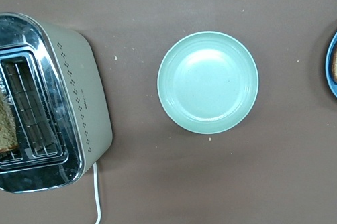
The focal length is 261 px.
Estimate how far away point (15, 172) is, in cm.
38.3
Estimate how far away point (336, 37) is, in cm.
50.5
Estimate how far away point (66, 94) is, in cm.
36.1
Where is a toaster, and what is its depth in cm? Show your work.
Position in the image: (78, 91)
Endpoints: (45, 23), (45, 189)
Size in pixels = 189 - 23 = 166 px
Physical size ~ 24.1 cm
Distance from the camera = focal length * physical size / size in pixels = 261 * 24.1 / 166 = 37.9 cm
